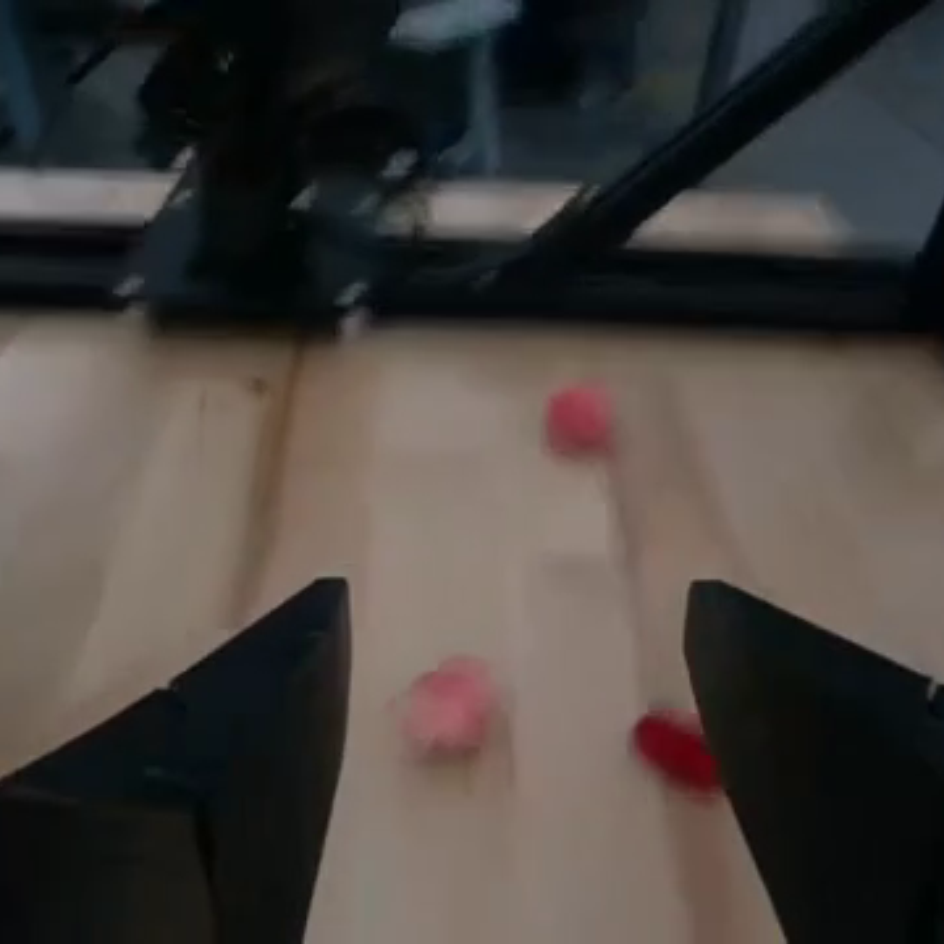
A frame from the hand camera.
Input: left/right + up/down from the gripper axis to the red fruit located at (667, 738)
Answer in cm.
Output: right: 5.7, down: 10.6
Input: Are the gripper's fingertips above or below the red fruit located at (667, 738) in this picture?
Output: above
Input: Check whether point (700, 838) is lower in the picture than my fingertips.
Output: yes
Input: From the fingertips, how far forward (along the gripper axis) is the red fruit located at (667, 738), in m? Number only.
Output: 0.118
